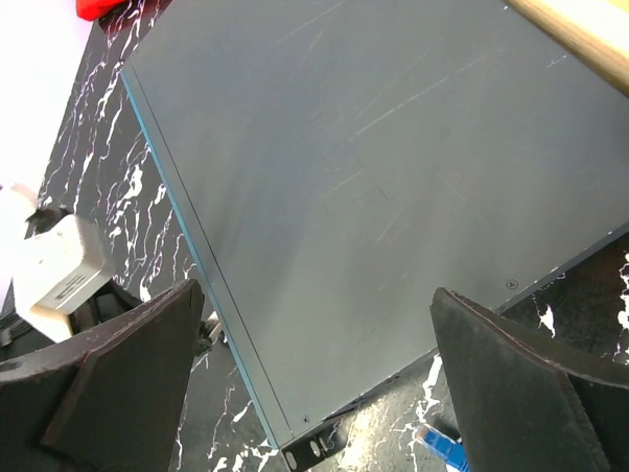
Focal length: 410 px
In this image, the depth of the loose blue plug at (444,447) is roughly 242 mm.
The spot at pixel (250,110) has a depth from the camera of 347 mm.
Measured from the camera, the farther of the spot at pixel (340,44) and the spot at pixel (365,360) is the spot at pixel (340,44).
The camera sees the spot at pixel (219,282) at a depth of 327 mm.
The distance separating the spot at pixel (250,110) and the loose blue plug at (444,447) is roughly 289 mm.
